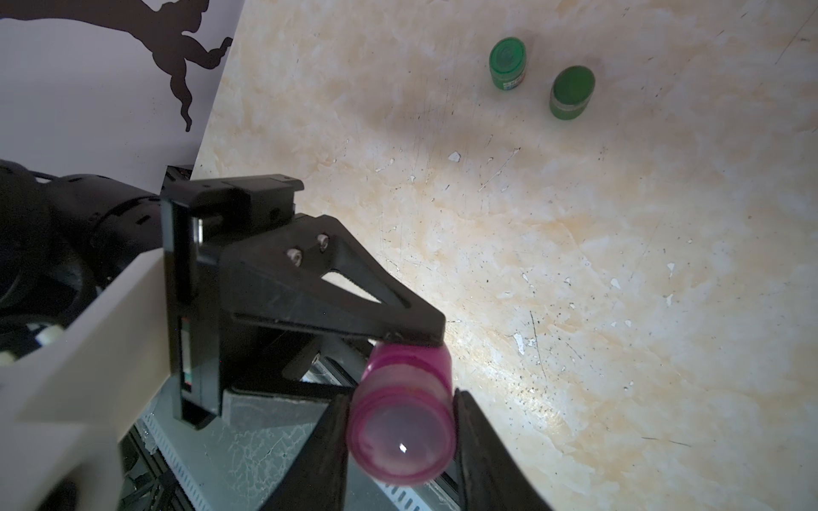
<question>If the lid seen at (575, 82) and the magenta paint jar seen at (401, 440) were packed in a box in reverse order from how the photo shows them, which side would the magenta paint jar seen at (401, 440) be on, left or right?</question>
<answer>Right</answer>
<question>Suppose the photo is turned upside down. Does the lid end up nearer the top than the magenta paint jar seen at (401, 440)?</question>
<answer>No</answer>
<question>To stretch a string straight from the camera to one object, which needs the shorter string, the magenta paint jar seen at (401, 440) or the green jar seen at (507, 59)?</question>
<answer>The magenta paint jar</answer>
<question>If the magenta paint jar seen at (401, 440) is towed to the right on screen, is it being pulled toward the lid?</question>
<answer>Yes</answer>
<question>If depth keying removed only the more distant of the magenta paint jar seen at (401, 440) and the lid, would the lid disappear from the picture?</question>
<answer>Yes</answer>
